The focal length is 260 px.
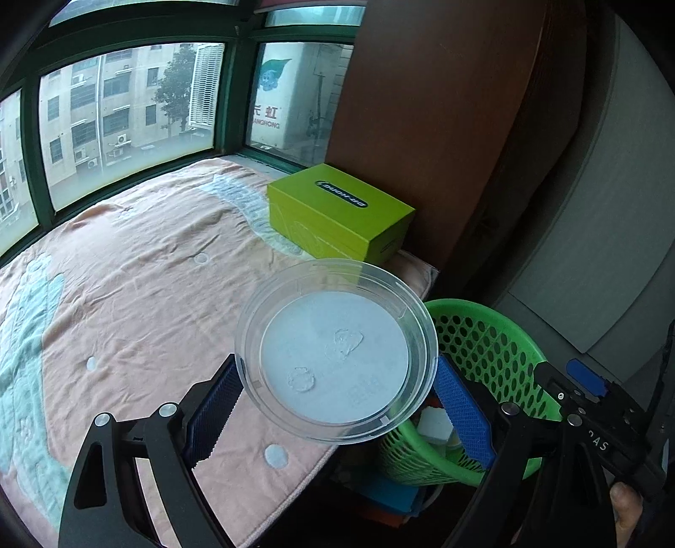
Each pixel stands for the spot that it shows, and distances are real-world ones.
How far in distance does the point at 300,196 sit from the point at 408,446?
36.6 centimetres

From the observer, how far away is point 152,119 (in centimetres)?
46.3

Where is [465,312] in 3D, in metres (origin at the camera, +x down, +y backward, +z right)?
(0.039, -0.356, 0.195)

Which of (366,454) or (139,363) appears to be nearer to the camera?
(139,363)

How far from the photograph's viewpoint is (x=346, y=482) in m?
0.346

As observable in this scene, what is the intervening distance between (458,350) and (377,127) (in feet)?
1.330

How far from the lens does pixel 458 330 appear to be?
1.229 feet

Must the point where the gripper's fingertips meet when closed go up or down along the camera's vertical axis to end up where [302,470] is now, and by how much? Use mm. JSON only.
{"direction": "down", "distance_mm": 135}

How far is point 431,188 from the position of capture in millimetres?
394

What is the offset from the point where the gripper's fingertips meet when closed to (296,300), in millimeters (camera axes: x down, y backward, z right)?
(-28, -1, -20)

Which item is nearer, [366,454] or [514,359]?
[514,359]

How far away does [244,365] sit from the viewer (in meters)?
0.111

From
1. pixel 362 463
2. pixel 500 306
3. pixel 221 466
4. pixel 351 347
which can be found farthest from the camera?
pixel 500 306

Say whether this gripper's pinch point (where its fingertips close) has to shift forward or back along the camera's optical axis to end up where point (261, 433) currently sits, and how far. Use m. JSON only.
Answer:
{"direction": "forward", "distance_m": 0.083}

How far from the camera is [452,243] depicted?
42.2 centimetres

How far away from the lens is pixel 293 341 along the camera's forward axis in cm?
12.3

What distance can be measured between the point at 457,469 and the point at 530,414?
19.8cm

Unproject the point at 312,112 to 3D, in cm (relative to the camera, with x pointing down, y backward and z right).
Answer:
(-72.5, -90.2, -10.1)

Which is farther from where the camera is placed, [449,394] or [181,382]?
[181,382]

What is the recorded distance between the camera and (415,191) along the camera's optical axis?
41.2cm

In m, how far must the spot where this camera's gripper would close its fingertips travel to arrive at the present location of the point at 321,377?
0.018

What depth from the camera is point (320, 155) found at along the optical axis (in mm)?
1051

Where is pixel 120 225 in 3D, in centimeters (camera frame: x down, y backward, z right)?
(-12.4, -37.8, -43.9)

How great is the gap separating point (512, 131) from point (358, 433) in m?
0.426

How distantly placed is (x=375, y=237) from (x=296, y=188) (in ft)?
0.525

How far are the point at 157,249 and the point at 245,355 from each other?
36.2 cm

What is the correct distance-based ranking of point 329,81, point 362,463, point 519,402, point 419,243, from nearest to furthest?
point 519,402 → point 362,463 → point 419,243 → point 329,81
